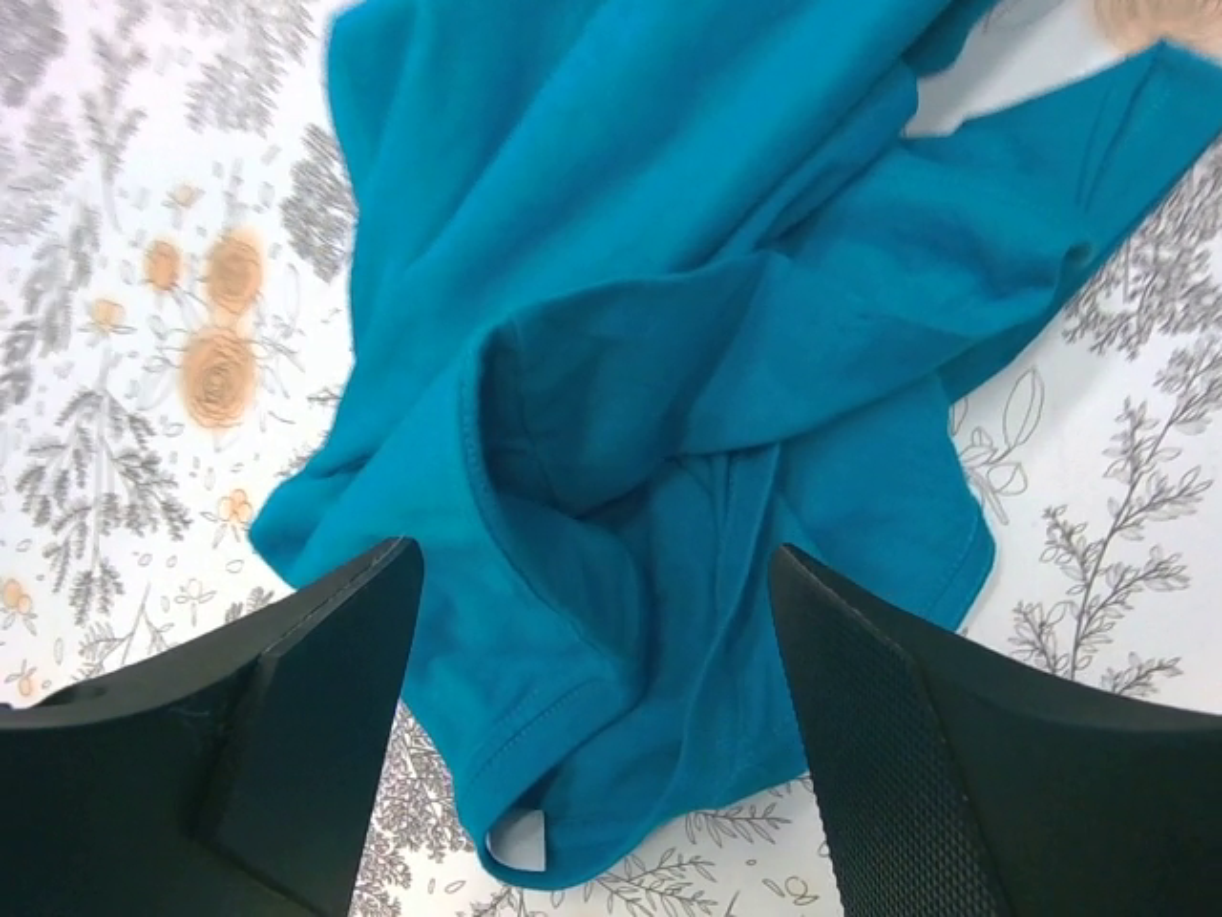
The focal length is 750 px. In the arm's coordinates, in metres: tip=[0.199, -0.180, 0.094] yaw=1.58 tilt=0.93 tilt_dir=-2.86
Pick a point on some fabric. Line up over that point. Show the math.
Fabric: pixel (676, 310)
Going straight down, the gripper lands at: (682, 526)
Error right in the image ≈ 0.011 m
Error up in the image ≈ 0.053 m
Image right, in the arm's axes = (cos(yaw), sin(yaw)) = (cos(1.58), sin(1.58)) = (-0.009, 1.000)
Image up, in the arm's axes = (-sin(yaw), cos(yaw)) = (-1.000, -0.009)
Move = error right × image right + error up × image up = 0.011 × (-0.009, 1.000) + 0.053 × (-1.000, -0.009) = (-0.053, 0.011) m
Goal = tip + move = (0.199, -0.180) + (-0.053, 0.011) = (0.146, -0.169) m
Length of the move = √((-0.053)² + 0.011²) = 0.054 m
Lined up before moving (within 0.02 m)? 0.054 ≥ 0.02, so no
